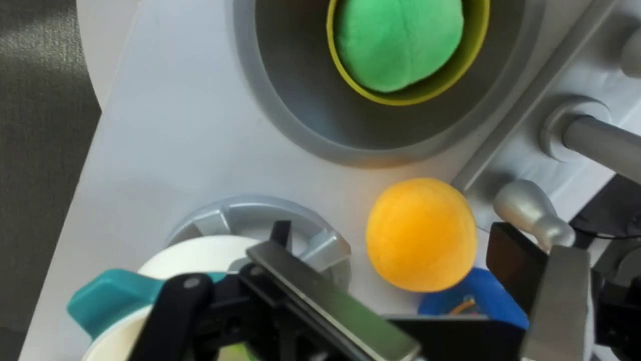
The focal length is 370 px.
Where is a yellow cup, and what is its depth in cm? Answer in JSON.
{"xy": [439, 81], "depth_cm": 19.0}
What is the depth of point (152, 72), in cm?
19.3
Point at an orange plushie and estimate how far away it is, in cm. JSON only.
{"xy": [421, 228], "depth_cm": 18.8}
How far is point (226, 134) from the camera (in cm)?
21.1
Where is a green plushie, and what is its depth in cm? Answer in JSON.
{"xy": [399, 35], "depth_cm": 16.0}
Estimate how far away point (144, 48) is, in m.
0.187
